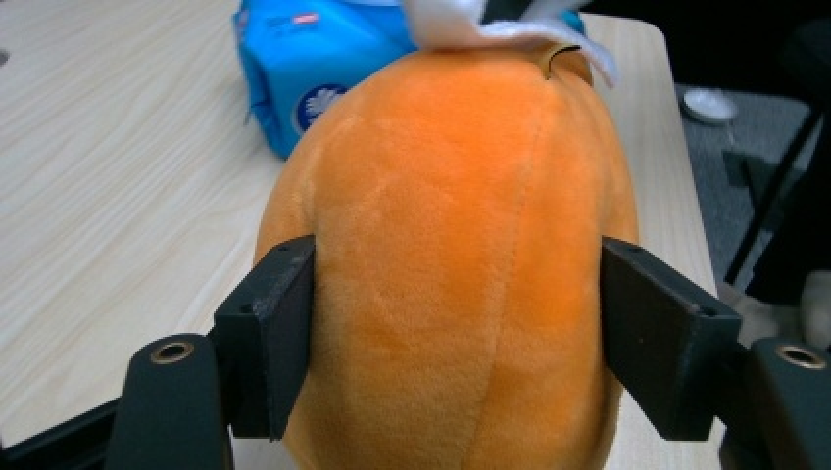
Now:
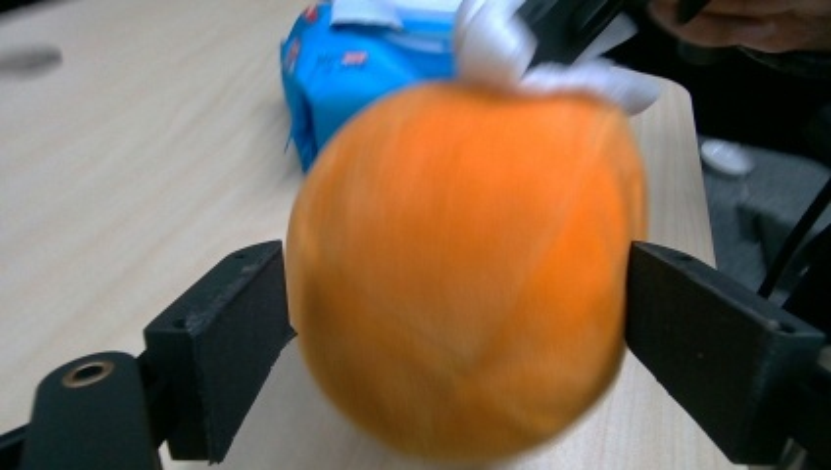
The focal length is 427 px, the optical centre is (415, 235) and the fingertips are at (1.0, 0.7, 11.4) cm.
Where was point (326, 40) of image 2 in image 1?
[274, 3]
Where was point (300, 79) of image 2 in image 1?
[251, 46]
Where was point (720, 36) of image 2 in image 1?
out of view
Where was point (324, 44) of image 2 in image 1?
[272, 7]
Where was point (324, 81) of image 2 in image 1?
[276, 46]
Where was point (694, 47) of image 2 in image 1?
out of view
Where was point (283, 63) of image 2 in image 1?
[237, 37]
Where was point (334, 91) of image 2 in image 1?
[287, 56]
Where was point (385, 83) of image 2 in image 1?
[339, 43]
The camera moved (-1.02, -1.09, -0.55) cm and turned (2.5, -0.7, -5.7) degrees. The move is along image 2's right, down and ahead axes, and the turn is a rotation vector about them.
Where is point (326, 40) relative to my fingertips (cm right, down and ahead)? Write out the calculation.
Same point in image 1: (274, 3)
Lens distortion: small
Corrected for the turn = (274, 3) rotated by (-2.5, 0.7, 5.7) degrees = (305, 15)
Parallax in y = 15 - 40 = -25 px
Pixels from centre = 15 - 235 = -220 px
Depth = (focal length * move down - pixels from centre * move ahead) / parallax = (427 * (-1.09) - (-220) * (-0.55)) / (-25) = (-465.43 - 121) / (-25) = -586.43 / (-25) = 23.5 cm
Right of the camera = (x - centre x) * depth / focal length = (326 - 415) * 23.5 / 427 = -4.9 cm
Down from the camera = (y - centre y) * depth / focal length = (40 - 235) * 23.5 / 427 = -10.7 cm
From the fingertips = (right, down, depth) - fingertips = (-4.9, -10.7, 23.5) - (1.0, 0.7, 11.4) = (-5.9, -11.4, 12.1) cm
Would the fingertips close on that exact spot? no
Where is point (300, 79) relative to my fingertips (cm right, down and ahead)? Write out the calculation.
Same point in image 1: (251, 46)
Lens distortion: small
Corrected for the turn = (251, 46) rotated by (-2.5, 0.7, 5.7) degrees = (278, 54)
Parallax in y = 54 - 79 = -25 px
Pixels from centre = 54 - 235 = -181 px
Depth = (focal length * move down - pixels from centre * move ahead) / parallax = (427 * (-1.09) - (-181) * (-0.55)) / (-25) = (-465.43 - 99.55) / (-25) = -564.98 / (-25) = 22.6 cm
Right of the camera = (x - centre x) * depth / focal length = (300 - 415) * 22.6 / 427 = -6.1 cm
Down from the camera = (y - centre y) * depth / focal length = (79 - 235) * 22.6 / 427 = -8.3 cm
From the fingertips = (right, down, depth) - fingertips = (-6.1, -8.3, 22.6) - (1.0, 0.7, 11.4) = (-7.1, -9.0, 11.2) cm
Would the fingertips close on that exact spot? no
